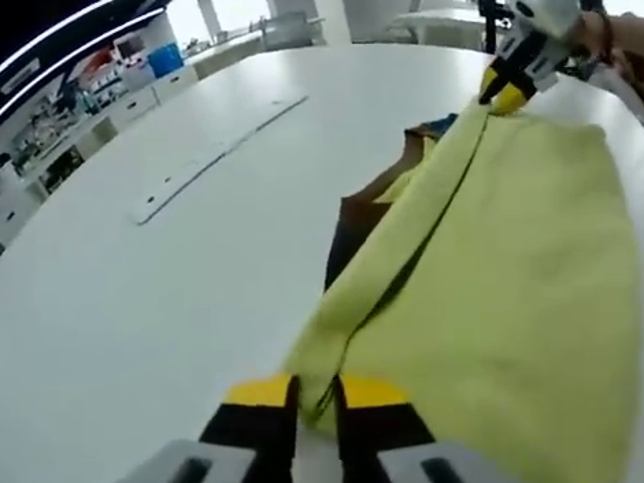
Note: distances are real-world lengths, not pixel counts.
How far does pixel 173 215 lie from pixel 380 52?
592 millimetres

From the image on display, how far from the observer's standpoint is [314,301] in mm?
159

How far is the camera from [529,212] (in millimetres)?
163

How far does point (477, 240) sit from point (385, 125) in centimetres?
18.0

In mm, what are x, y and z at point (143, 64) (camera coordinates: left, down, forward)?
(1580, -1622, 1867)

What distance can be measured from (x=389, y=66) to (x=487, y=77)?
0.253 meters

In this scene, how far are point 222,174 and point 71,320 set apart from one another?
0.217 meters

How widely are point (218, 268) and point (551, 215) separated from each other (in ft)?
0.793

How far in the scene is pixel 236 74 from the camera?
693 mm

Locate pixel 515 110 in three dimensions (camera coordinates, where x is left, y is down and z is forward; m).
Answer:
(-0.215, -0.148, 0.243)

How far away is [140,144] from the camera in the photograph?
0.474 m

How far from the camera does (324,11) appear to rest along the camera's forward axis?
3.241m

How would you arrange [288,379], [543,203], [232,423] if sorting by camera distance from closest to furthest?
[232,423] < [288,379] < [543,203]

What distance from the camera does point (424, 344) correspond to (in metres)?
0.124

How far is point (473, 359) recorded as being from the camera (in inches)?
4.42

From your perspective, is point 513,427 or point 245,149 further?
point 245,149

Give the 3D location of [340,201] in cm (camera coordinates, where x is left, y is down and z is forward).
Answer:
(-1.3, -2.9, 20.6)

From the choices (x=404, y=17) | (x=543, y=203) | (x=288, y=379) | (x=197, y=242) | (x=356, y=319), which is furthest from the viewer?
(x=404, y=17)

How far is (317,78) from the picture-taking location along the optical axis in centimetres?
46.9

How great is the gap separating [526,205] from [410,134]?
0.428ft

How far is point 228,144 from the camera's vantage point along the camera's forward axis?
332mm

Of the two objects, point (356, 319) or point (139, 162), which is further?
point (139, 162)

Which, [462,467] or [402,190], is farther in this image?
[402,190]
